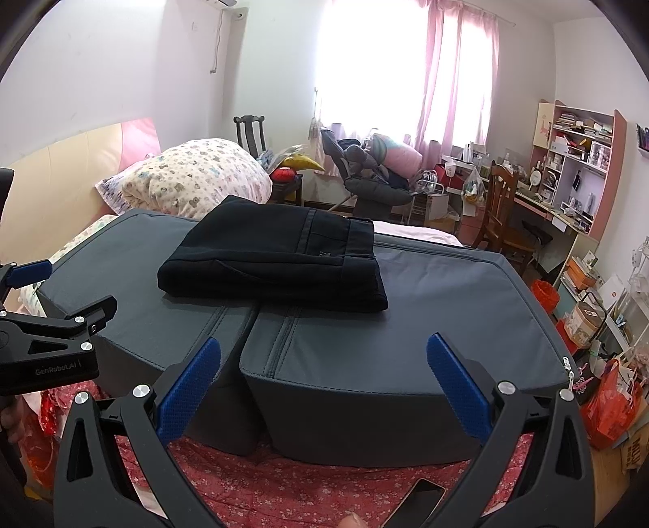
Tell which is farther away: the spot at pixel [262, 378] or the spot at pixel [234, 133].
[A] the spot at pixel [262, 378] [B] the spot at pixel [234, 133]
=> [B]
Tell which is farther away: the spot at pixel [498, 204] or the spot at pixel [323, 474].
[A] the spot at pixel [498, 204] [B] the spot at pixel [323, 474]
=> [A]
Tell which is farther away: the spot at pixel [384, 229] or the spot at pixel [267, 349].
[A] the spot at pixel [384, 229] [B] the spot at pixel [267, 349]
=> [A]
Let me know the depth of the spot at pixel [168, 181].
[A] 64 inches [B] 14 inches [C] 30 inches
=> [C]
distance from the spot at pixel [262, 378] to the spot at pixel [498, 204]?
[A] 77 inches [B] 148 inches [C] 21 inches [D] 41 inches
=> [A]
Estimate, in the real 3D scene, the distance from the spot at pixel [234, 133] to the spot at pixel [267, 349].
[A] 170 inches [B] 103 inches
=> [B]
